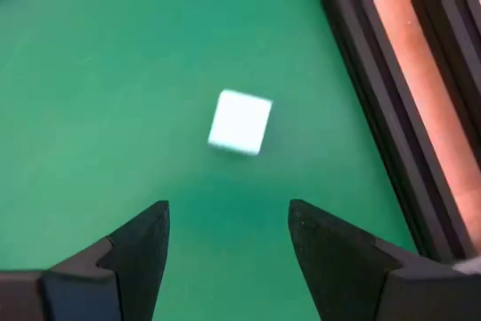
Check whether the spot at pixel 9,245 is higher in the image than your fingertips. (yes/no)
No.
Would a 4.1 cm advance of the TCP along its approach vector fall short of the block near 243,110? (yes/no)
yes
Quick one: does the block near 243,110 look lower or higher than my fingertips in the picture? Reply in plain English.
In the picture, the block near 243,110 appears higher than the fingertips.
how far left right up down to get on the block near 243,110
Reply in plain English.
Getting the TCP in line with the block near 243,110 takes 1.6 cm to the right and 2.4 cm up.
